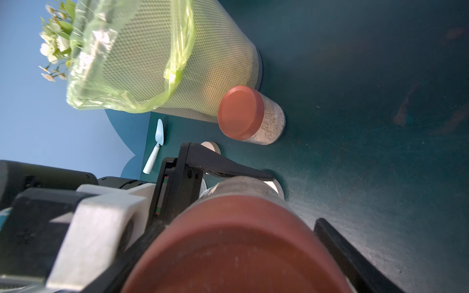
> Would the lid seen at (x=241, y=104) remain out ahead of the end effector after it moves 0.3 m forward? Write 1 for yes and 0 for no.
0
> What move in the plane perpendicular to the gripper's axis makes the tool tip face the jar seen at (x=251, y=116) head-on?
0.023 m right, 0.005 m up.
> What's the vertical misalignment between the gripper heading and the lid seen at (x=241, y=104), seen in the wrist cam?
0.017 m up.
> Along the approach axis only, how far from the fingertips to the jar seen at (x=251, y=116)?
0.166 m.
